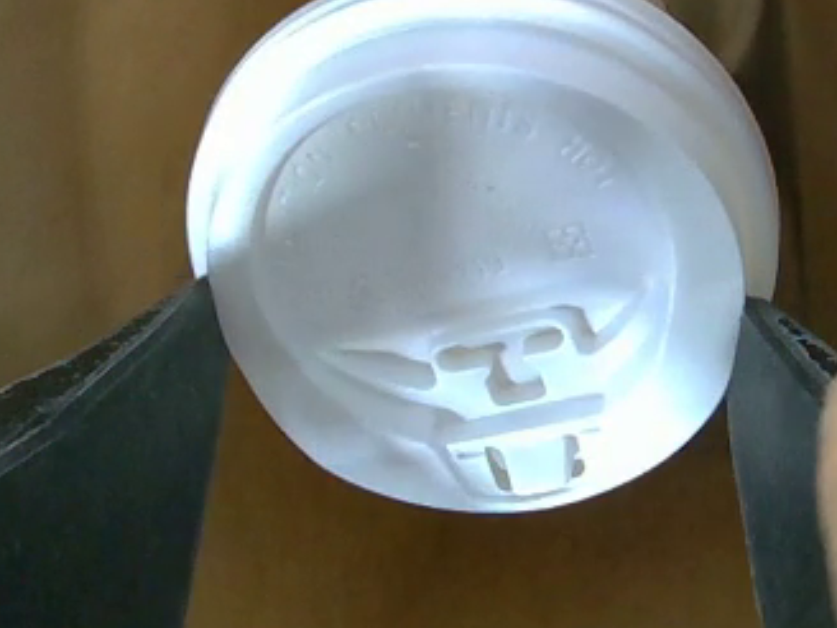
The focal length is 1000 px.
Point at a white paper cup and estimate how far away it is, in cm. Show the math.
Location: (483, 223)
Edges: (320, 0), (657, 460)
Span in pixels = sqrt((657 - 320)^2 + (460 - 0)^2) = 570 px
True span: about 8.2 cm
Distance = focal length * true span / span in pixels = 1000 * 8.2 / 570 = 14.4 cm
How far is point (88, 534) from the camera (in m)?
0.096
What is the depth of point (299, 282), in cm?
13.8
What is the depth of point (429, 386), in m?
0.145
